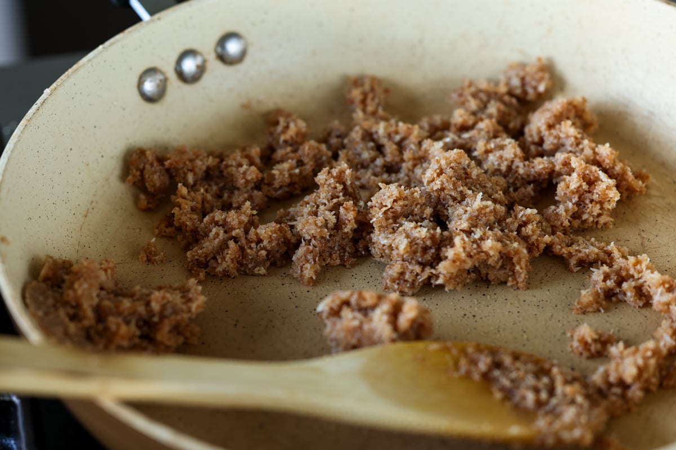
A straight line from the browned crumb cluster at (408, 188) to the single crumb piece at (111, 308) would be 11.3 centimeters long.
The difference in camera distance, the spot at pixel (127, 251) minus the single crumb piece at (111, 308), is 4.5 centimeters.
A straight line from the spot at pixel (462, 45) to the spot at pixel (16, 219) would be 18.6 centimeters long.
